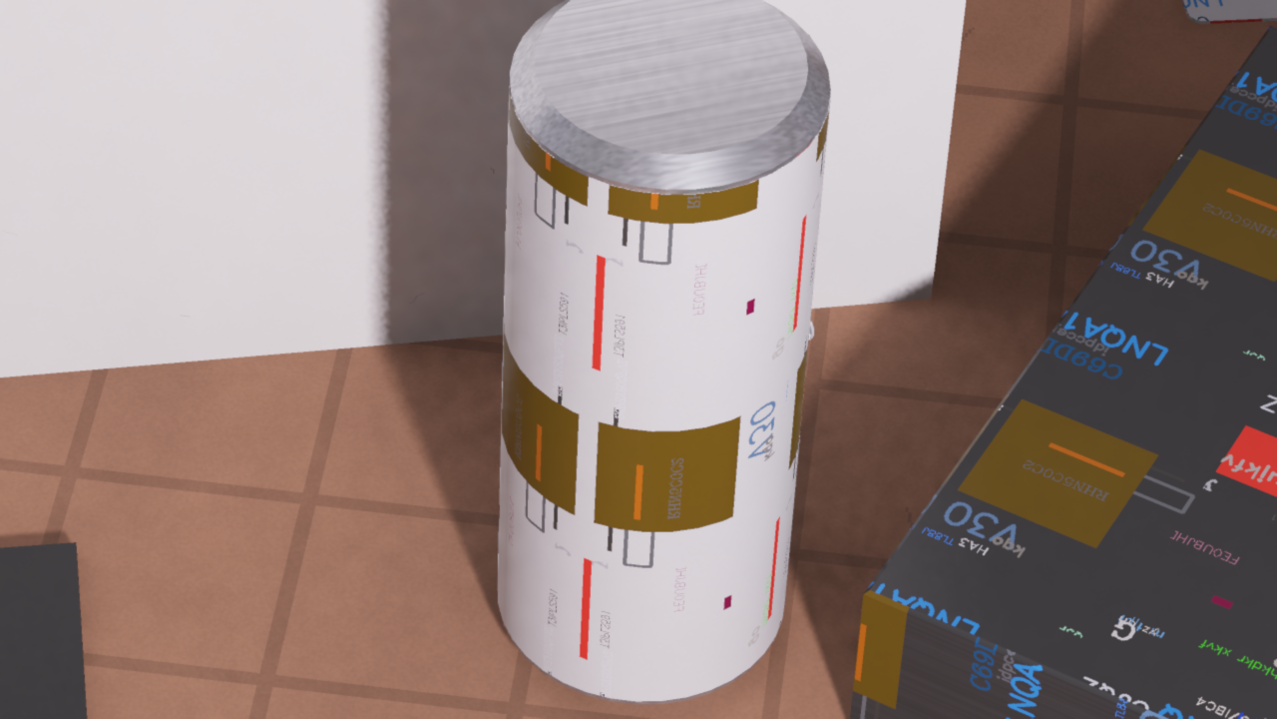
How far is the can near (x=655, y=338) from where the picture was taken (centimetres)? Reply in plain English. -> Seen from the camera, the can near (x=655, y=338) lies at a depth of 73.6 cm.
Please give distance of the can near (x=655, y=338) from the point at (x=1211, y=153). Answer in centimetres. Reply in plain English. -> The point at (x=1211, y=153) lies at a distance from the can near (x=655, y=338) of about 17.2 cm.
what is distance of the point at (x=1138, y=160) to the camera
Answer in centimetres. Reply in plain English. -> From the viewpoint of this photo, the point at (x=1138, y=160) is 91.8 cm away.
The point at (x=1072, y=605) is how far from the camera (centimetres)? Reply in plain English. -> The distance from the camera to the point at (x=1072, y=605) is 77.8 cm.
farther from camera: the point at (x=734, y=190) or the point at (x=239, y=185)? Reply in plain English. -> Of the point at (x=734, y=190) and the point at (x=239, y=185), the one farther from the camera is the point at (x=239, y=185).
What's the length of the vector from the point at (x=1072, y=605) to the point at (x=502, y=146) (centimetres)? Reply in plain English. -> The distance of the point at (x=1072, y=605) from the point at (x=502, y=146) is about 14.5 cm.
the depth at the point at (x=502, y=146) (centimetres)? Reply in plain English. -> The range from the camera to the point at (x=502, y=146) is 83.9 cm.
